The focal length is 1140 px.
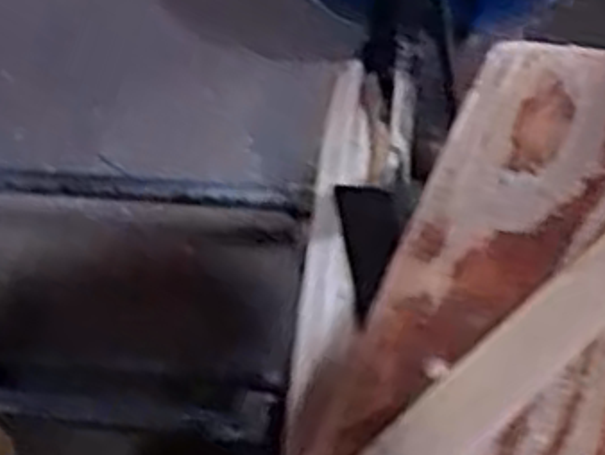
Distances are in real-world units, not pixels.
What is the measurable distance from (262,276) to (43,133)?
624 mm

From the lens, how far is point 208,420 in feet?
3.208

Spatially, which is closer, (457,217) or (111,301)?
(457,217)

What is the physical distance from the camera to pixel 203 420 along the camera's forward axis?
97.7 cm

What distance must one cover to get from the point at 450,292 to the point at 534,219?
7.9cm

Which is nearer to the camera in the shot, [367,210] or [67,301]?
[367,210]

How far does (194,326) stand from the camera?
1.589 metres

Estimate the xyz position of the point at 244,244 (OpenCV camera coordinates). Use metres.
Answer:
(-0.085, 0.024, 1.660)

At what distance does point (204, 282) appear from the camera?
164.7cm

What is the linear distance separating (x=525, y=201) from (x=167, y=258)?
1.029 m

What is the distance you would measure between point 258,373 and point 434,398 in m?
0.857

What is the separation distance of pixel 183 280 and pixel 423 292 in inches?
39.36

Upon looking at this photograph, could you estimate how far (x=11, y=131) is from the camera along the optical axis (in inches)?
80.80

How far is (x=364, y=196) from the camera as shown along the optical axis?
2.268 feet

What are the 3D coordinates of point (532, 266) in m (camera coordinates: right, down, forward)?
(0.138, 0.023, 0.682)

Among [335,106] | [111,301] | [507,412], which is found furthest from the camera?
[111,301]

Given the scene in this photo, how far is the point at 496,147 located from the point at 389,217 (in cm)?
12.1

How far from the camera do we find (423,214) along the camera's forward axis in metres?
0.733

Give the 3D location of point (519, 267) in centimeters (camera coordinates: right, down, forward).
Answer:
(13.0, 2.4, 68.2)

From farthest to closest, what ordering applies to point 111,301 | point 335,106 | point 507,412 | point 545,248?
point 111,301 > point 335,106 > point 545,248 > point 507,412

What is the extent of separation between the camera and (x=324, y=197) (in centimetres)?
108.4

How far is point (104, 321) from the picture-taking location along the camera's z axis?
163.9 cm

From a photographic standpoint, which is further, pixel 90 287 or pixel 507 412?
pixel 90 287
